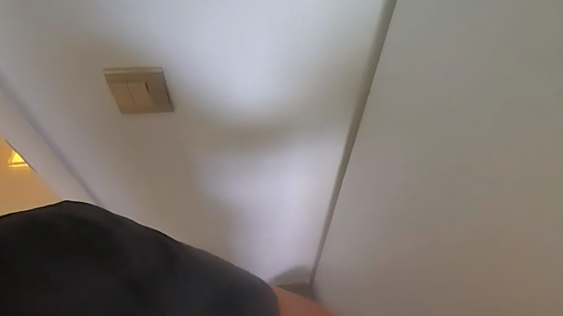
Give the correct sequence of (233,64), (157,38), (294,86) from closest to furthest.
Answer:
(157,38) → (233,64) → (294,86)

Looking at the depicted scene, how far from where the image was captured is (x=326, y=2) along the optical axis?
1.410 ft

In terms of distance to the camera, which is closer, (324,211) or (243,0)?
(243,0)

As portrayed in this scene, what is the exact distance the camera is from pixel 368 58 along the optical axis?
561 mm

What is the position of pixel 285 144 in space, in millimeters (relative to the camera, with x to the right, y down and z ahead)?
(9, -27, 704)

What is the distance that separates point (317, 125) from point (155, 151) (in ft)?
1.058

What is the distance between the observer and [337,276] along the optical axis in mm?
944

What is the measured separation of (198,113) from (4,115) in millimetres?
302

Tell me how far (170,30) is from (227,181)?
1.319ft

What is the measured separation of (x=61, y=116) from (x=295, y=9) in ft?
1.387

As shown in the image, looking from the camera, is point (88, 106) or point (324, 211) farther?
point (324, 211)

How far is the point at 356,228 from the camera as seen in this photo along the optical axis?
0.880 metres

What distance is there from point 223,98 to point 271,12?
0.201m

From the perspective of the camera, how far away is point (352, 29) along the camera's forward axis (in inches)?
19.38

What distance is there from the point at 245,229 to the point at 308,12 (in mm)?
610

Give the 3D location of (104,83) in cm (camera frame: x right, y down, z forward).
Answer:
(-27.3, -11.5, 52.6)

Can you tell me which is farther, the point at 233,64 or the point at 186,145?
the point at 186,145

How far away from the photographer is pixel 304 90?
0.598 meters

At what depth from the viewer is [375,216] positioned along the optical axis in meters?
0.835

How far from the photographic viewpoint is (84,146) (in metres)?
0.626

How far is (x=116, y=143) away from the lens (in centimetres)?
63.6

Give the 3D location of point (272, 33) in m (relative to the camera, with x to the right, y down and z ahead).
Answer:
(-0.012, -0.175, 0.478)

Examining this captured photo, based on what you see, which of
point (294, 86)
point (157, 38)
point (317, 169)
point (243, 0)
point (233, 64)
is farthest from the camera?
point (317, 169)
